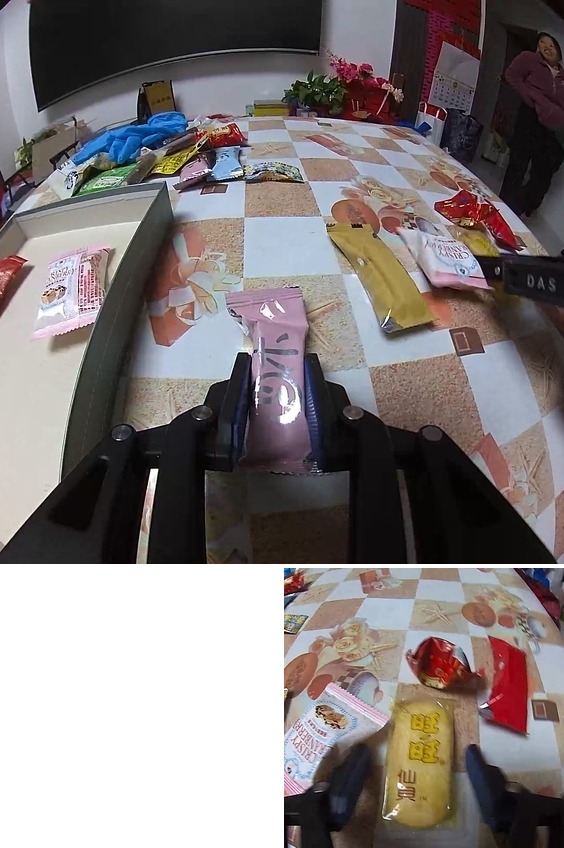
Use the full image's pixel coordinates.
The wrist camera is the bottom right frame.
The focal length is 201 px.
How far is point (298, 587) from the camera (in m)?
0.25
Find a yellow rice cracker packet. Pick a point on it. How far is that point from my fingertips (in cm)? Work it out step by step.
Where the fingertips would meet: pixel (419, 751), depth ≈ 12.9 cm
Yellow rice cracker packet: pixel (418, 786), depth ≈ 9.8 cm
Ahead = object depth - fingertip depth = 9.8 - 12.9 = -3.1 cm
Right of the fingertips ≈ -0.1 cm
Down from the fingertips ≈ 1.1 cm
Total distance = sqrt(ahead^2 + right^2 + down^2) = sqrt((-3.1)^2 + (-0.1)^2 + 1.1^2) = 3.3 cm
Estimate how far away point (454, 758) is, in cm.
12.1
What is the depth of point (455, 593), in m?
0.23
